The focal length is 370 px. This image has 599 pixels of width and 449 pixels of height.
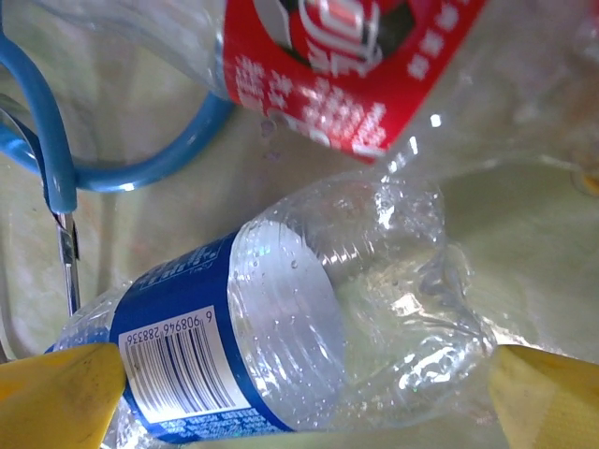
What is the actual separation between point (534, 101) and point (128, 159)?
13.0 centimetres

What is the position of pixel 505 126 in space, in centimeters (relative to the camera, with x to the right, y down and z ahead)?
(5.5, -2.6, 9.7)

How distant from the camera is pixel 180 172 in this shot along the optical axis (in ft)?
0.428

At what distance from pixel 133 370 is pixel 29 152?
101 mm

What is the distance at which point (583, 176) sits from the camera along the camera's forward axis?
9.8 cm

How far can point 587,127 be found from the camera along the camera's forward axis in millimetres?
93

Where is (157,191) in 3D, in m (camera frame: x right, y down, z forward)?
(-0.052, -0.012, 0.136)

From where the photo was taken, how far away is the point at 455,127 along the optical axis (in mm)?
98

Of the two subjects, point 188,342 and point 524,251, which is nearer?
point 188,342

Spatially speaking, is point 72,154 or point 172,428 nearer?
point 172,428

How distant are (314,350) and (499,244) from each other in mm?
69

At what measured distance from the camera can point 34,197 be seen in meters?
0.153

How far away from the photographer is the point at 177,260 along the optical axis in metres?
0.101

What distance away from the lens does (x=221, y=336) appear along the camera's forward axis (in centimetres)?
7.8

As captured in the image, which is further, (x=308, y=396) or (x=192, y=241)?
(x=192, y=241)

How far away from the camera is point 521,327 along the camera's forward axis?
0.116 metres

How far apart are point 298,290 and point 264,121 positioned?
0.207ft
